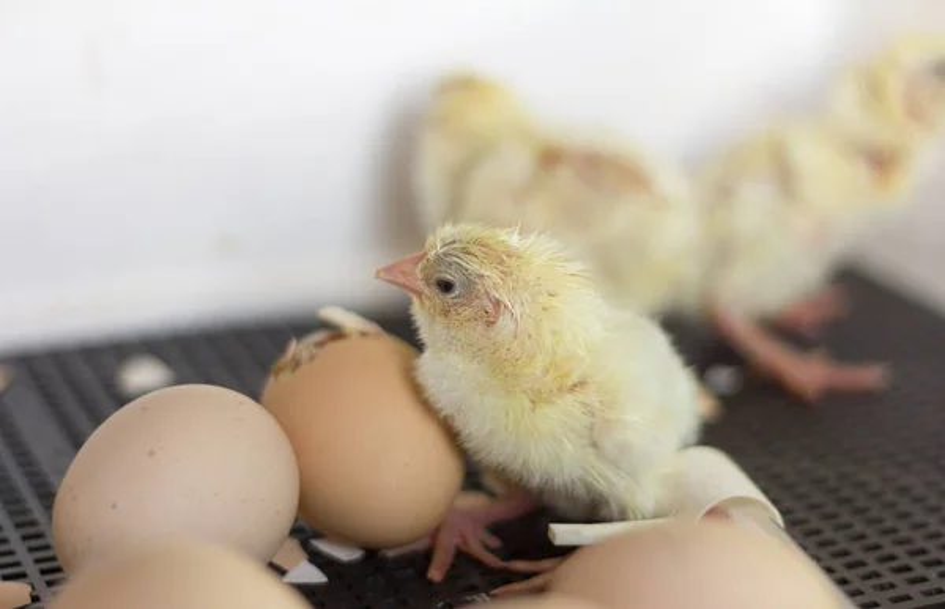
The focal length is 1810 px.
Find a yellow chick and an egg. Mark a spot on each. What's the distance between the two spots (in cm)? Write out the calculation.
Yellow chick: at (544, 381), depth ≈ 35.7 cm
Egg: at (178, 477), depth ≈ 33.2 cm
Offset across the image ≈ 7.0 cm
Depth offset = 35.7 − 33.2 = 2.5 cm
Distance = √(offset across the image² + depth offset²) = √(7.0² + 2.5²) = 7.4 cm
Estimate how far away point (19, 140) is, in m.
0.465
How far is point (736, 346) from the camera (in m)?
0.509
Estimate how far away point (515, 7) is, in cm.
51.7
